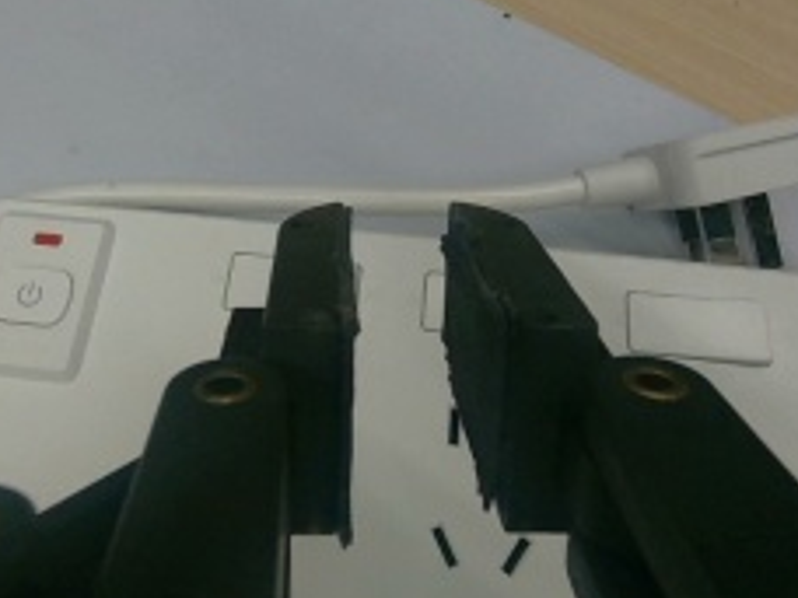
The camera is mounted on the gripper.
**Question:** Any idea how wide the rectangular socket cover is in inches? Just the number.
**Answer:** 0.5

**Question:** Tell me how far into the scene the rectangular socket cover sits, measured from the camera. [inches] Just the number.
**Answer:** 6.3

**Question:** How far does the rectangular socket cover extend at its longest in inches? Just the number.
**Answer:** 1.1

